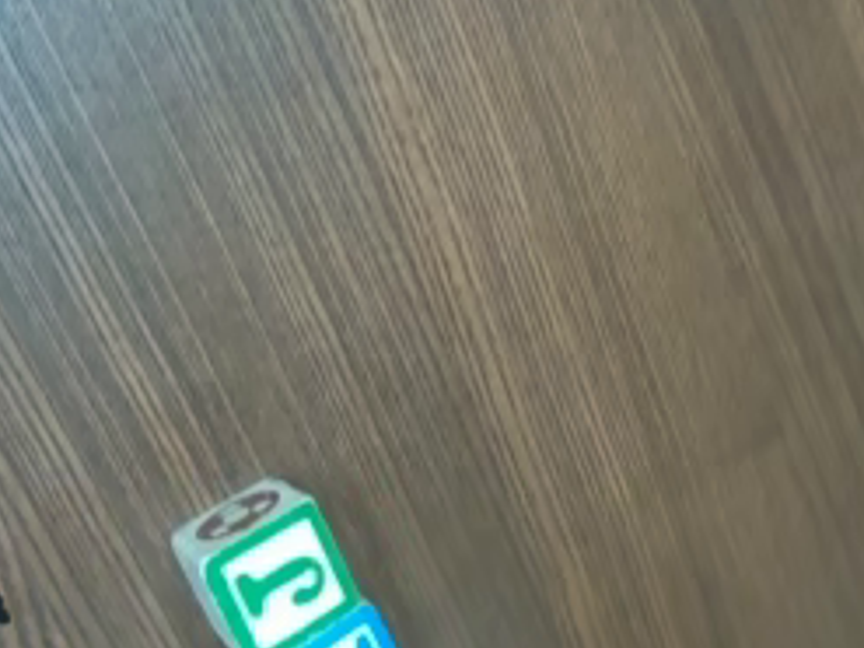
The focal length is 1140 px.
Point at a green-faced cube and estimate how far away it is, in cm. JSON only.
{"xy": [260, 555], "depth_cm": 25.8}
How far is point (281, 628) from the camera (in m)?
0.259
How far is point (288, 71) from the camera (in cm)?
29.8
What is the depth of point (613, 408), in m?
0.343
